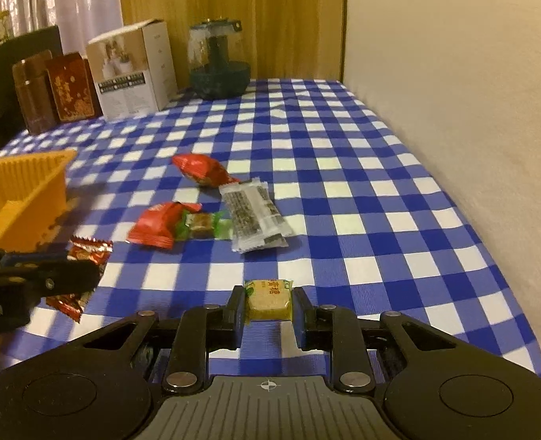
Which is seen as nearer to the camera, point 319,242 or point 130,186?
point 319,242

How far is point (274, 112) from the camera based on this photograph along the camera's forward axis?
0.487 metres

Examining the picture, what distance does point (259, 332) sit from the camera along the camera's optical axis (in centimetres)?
19.1

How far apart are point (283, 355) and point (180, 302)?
87 millimetres

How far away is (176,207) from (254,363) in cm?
15.8

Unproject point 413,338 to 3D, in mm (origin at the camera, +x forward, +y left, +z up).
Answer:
(75, -42, -35)

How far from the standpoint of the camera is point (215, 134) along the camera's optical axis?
42.8cm

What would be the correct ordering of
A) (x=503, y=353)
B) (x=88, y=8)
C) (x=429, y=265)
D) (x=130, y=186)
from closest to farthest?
1. (x=503, y=353)
2. (x=429, y=265)
3. (x=130, y=186)
4. (x=88, y=8)

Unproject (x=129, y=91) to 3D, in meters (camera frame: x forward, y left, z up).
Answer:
(0.495, 0.276, 0.253)

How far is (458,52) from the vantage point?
0.773 feet

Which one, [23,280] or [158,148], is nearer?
[23,280]

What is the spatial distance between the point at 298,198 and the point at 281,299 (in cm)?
18.0

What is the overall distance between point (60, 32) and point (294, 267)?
1.813 m

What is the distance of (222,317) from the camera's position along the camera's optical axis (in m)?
0.096

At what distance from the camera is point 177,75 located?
0.611m

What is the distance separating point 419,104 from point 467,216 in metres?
0.171

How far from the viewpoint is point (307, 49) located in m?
0.602

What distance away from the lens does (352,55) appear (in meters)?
0.563

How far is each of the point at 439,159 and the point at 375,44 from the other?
274 mm

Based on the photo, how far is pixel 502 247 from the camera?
21.3cm

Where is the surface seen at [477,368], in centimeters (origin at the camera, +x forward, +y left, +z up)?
(5.1, -5.0, -3.5)

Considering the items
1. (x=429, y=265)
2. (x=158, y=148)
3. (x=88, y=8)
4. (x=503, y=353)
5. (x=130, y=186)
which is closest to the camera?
(x=503, y=353)
